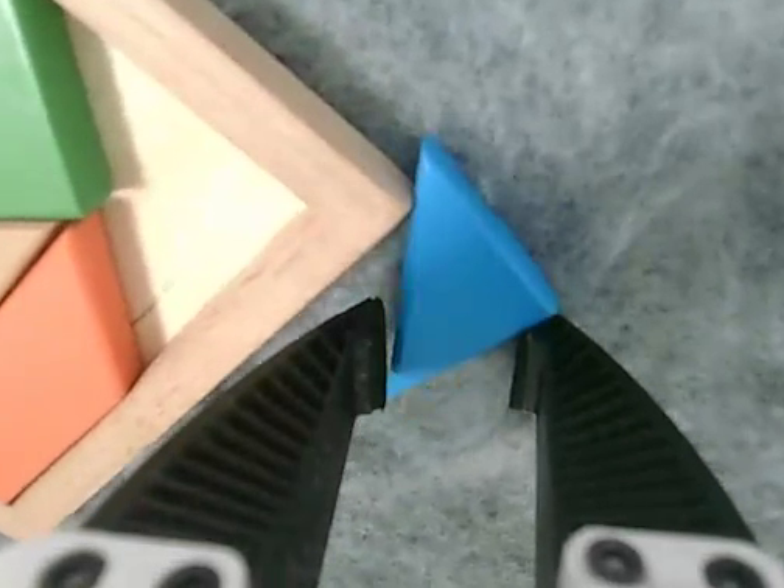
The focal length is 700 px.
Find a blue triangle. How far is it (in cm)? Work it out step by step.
Location: (476, 288)
Opposite edges: (403, 265), (548, 283)
Apparent size = √((548 - 403)² + (283 - 265)²) = 146 px
True size ≈ 2.4 cm
Depth = focal length × true size / apparent size = 700 × 2.4 / 146 = 11.5 cm
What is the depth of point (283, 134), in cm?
9.8
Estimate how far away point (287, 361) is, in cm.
10.3
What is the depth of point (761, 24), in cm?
9.4
